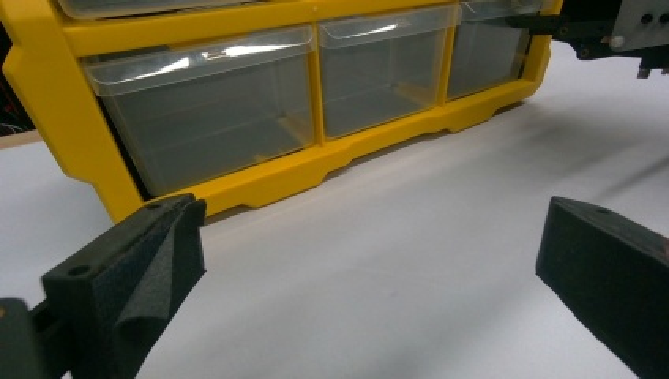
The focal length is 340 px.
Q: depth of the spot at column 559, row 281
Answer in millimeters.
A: Close to 83mm.
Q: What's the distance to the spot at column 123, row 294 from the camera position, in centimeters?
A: I'd estimate 6.2cm.
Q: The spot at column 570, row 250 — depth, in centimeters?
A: Estimated at 7.9cm.
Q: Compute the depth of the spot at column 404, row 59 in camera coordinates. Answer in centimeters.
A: 25.3cm or so.
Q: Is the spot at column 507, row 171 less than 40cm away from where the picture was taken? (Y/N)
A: Y.
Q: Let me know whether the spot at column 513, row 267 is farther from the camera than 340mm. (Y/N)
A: N.
